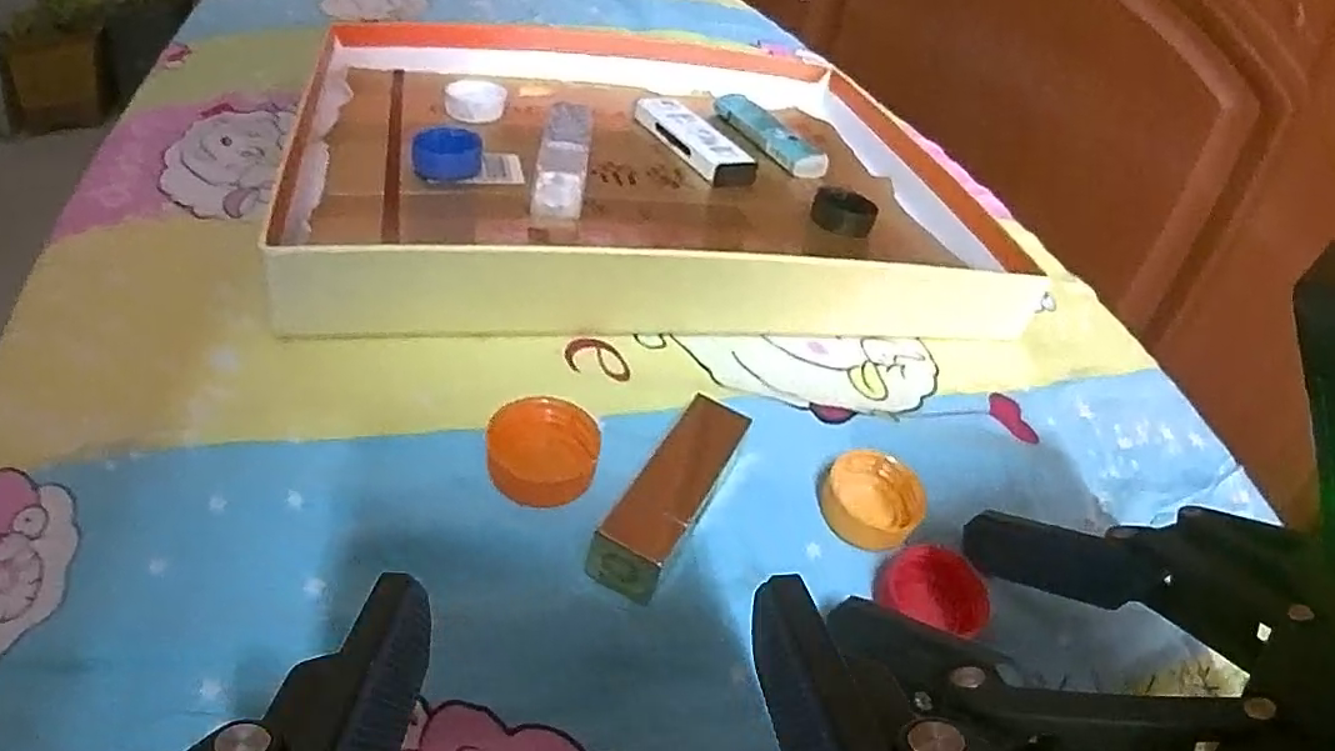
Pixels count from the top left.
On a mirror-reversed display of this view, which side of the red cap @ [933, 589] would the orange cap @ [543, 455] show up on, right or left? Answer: Right
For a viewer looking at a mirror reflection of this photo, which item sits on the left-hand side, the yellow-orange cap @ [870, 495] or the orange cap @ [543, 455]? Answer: The yellow-orange cap
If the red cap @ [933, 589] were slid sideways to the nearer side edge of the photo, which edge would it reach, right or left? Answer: Right
